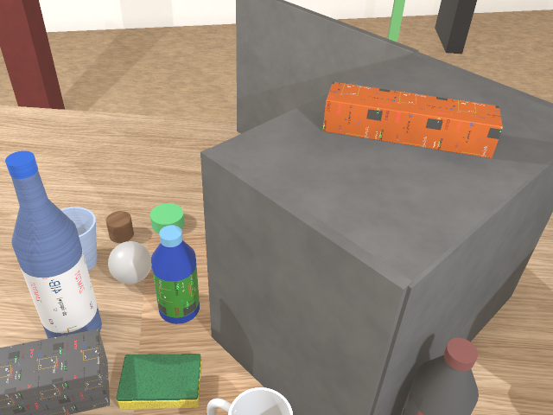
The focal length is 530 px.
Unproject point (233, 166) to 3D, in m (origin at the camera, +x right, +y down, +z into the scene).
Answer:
(-0.044, -0.043, 0.551)

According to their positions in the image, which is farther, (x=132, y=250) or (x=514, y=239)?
(x=132, y=250)

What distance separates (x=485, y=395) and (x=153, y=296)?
0.502m

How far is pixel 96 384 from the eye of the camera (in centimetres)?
65.1

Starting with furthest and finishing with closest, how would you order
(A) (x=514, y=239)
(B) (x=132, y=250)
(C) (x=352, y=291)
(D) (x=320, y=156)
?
(B) (x=132, y=250) → (A) (x=514, y=239) → (D) (x=320, y=156) → (C) (x=352, y=291)

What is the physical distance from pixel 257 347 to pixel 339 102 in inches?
12.63

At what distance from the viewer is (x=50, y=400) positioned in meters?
0.646

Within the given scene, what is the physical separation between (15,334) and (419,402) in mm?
566

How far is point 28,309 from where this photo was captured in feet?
2.624

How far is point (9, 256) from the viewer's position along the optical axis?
2.897ft

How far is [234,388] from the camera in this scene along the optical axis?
2.339 feet

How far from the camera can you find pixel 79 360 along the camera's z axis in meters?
0.653

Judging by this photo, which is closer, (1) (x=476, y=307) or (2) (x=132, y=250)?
(1) (x=476, y=307)

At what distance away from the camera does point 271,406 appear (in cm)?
61.5

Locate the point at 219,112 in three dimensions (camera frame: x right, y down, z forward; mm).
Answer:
(-270, -451, 2530)

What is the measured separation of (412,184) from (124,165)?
716 mm

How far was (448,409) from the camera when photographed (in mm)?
538

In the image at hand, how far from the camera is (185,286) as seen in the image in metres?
0.746

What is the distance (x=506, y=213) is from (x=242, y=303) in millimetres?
319

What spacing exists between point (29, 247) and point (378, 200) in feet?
1.342

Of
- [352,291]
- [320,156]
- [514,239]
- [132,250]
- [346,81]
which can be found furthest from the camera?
[346,81]

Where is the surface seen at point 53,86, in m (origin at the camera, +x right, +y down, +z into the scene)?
(-0.933, -0.507, 2.217)

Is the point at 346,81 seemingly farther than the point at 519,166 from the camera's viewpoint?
Yes
